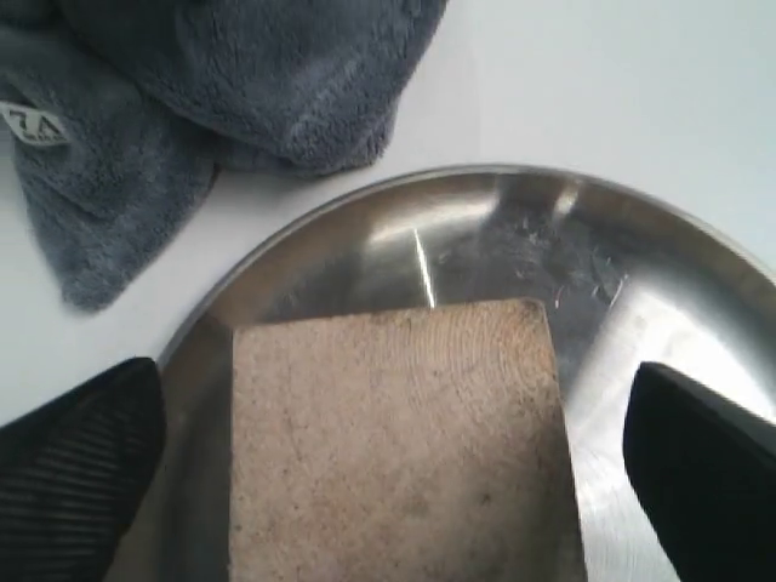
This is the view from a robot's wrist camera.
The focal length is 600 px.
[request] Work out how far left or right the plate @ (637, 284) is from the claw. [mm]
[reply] I need to move sideways to line up with the plate, and the move is 95 mm right.
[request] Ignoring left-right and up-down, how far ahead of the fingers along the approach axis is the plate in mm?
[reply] Along the gripper's pointing direction, the plate lies ahead of the fingertips by 111 mm.
